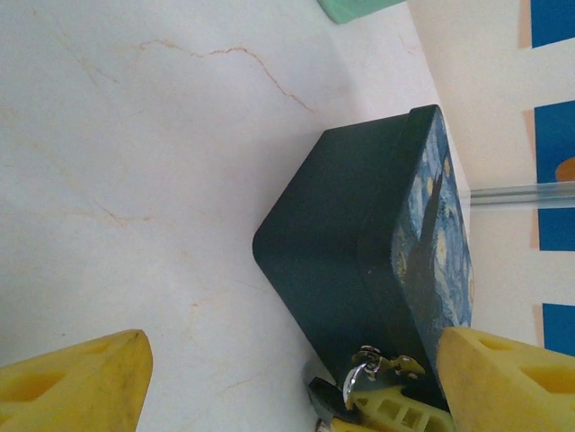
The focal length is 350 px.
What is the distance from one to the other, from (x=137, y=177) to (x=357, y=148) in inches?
4.94

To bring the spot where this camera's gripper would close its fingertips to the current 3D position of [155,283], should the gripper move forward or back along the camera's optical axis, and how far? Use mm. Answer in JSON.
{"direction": "forward", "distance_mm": 43}

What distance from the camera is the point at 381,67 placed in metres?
0.353

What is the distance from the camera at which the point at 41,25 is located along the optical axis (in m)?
0.107

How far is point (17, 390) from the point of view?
0.227 feet

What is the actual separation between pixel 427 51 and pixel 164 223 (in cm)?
51.7

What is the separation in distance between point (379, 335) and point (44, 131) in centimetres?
16.3

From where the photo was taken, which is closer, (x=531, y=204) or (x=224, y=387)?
(x=224, y=387)

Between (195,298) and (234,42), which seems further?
(234,42)

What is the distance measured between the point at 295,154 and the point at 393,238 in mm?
99

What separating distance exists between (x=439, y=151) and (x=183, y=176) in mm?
146

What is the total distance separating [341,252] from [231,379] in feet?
0.266

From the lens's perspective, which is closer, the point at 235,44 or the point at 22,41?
the point at 22,41

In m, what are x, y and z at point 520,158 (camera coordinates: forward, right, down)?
(0.699, 0.465, -0.113)

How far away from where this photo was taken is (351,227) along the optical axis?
154 millimetres

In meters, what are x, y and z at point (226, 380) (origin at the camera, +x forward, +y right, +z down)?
(0.164, -0.029, 0.077)

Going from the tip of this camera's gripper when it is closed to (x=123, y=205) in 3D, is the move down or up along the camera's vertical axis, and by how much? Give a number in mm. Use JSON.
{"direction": "up", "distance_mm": 38}

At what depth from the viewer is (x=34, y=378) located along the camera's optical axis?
0.072 m

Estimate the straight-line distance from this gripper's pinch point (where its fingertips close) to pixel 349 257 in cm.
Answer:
6.2

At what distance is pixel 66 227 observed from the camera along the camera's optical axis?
0.364 ft

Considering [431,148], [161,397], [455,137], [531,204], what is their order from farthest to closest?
[531,204]
[455,137]
[431,148]
[161,397]

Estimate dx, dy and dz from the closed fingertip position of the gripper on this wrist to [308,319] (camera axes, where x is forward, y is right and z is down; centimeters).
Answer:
(10.5, 1.0, 2.4)

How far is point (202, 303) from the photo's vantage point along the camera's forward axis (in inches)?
6.07

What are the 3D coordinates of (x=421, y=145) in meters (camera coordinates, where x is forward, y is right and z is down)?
(0.178, 0.068, -0.035)

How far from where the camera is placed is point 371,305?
6.33 inches

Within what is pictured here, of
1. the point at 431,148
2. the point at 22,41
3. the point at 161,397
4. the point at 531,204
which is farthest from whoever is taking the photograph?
the point at 531,204

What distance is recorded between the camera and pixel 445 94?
22.89 inches
